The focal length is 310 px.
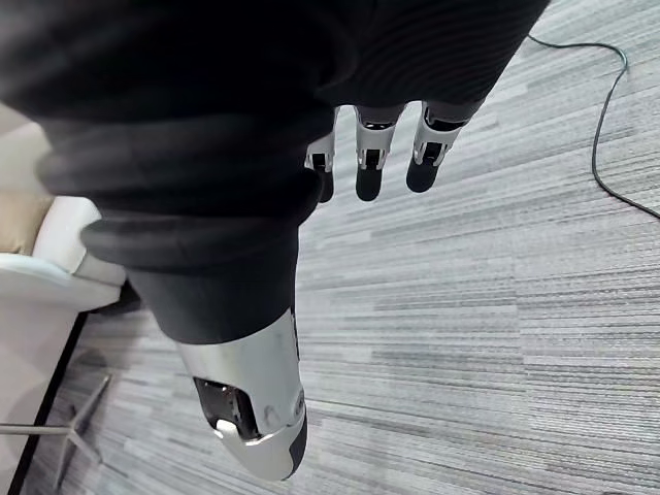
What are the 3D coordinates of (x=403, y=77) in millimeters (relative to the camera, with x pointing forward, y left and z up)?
(66, -17, 39)

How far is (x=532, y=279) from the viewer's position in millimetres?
594

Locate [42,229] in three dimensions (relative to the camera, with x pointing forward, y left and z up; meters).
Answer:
(1.233, 1.120, 0.120)

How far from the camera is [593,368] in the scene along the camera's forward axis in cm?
49.6

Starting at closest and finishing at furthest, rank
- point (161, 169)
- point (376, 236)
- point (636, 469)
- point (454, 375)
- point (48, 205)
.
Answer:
point (161, 169)
point (636, 469)
point (454, 375)
point (376, 236)
point (48, 205)

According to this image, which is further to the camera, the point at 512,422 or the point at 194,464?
the point at 194,464

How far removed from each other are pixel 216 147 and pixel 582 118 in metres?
0.84

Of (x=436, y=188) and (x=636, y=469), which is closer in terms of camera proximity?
(x=636, y=469)

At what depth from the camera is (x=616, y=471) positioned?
0.43m

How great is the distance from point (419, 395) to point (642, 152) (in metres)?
0.63

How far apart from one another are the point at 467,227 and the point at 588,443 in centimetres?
42.8

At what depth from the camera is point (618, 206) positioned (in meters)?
0.56

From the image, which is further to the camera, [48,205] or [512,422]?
[48,205]

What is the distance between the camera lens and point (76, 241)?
105.4 centimetres

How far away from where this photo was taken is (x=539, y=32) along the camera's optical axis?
751 mm

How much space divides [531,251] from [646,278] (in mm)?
170

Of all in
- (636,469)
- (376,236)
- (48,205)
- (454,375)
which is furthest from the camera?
(48,205)

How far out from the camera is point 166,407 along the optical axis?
1006 mm

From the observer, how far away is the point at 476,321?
0.62 meters

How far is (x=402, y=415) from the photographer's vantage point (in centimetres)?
62.1

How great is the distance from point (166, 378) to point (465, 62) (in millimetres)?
1226

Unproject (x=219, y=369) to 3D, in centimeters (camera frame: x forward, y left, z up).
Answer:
(6.6, 2.2, -2.4)

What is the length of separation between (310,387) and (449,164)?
2.110 feet
